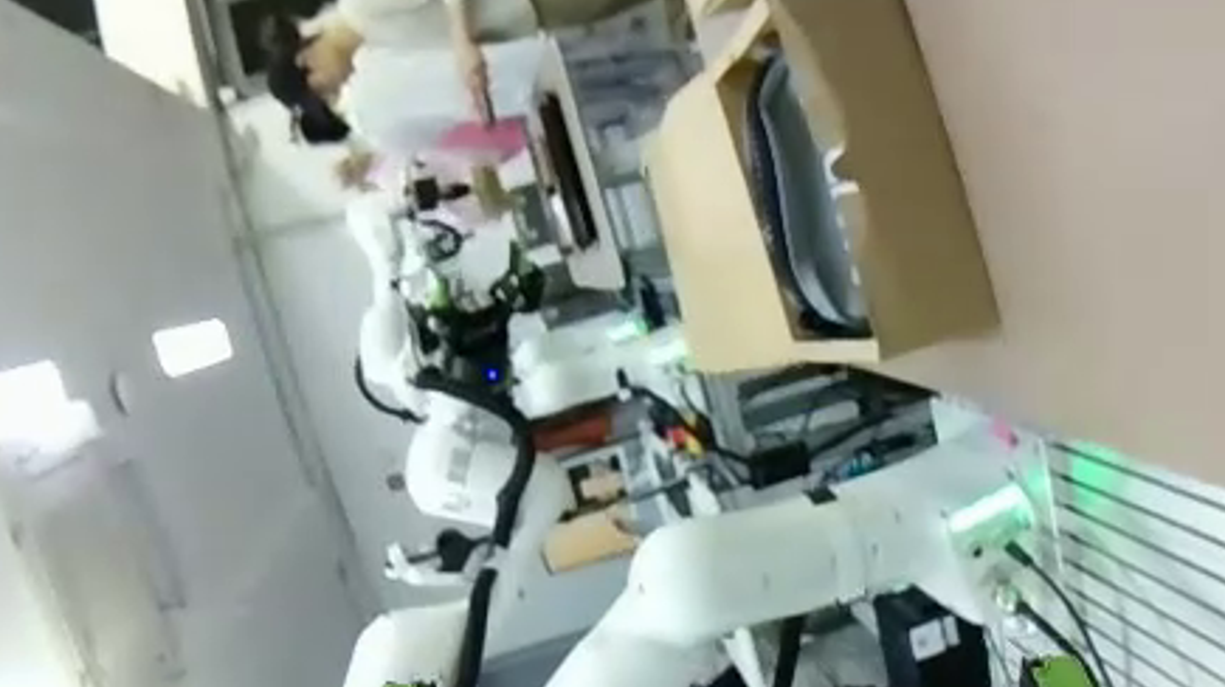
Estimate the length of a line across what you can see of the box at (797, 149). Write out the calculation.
Actual size ≈ 24.4 cm
Edge pixels: (760, 0), (850, 361)
Size in pixels = √((850 - 760)² + (361 - 0)²) = 372 px
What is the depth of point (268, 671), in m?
4.187
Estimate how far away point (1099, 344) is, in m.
0.518
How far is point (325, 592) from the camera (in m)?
5.506
